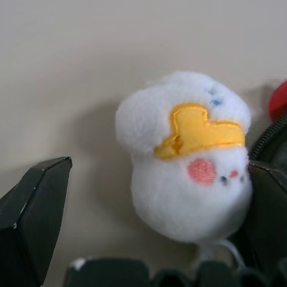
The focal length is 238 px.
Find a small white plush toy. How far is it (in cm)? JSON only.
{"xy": [190, 158], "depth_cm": 7.9}
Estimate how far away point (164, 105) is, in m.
0.08
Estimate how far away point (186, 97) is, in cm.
8.4
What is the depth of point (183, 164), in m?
0.08
